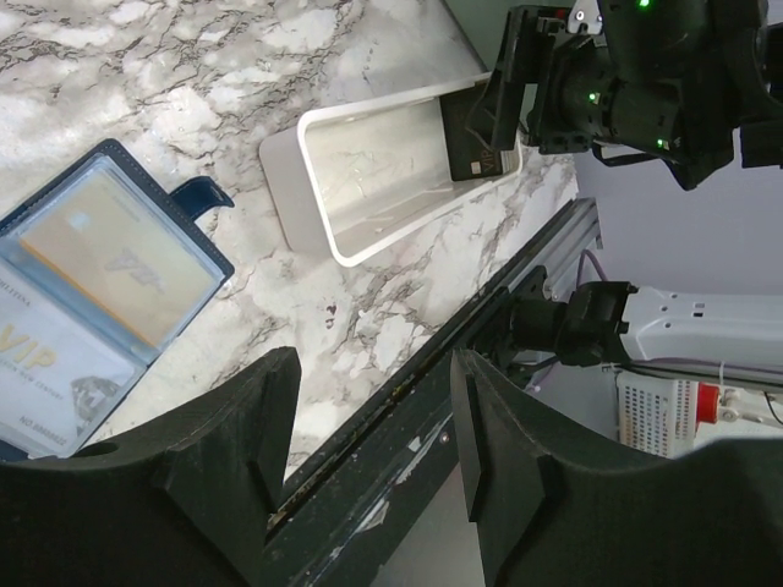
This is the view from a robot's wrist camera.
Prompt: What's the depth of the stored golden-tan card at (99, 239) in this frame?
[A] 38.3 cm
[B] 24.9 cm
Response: [B] 24.9 cm

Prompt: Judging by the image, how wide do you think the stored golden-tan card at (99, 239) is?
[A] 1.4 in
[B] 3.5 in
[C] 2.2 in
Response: [C] 2.2 in

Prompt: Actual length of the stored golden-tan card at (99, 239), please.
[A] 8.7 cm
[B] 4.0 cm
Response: [A] 8.7 cm

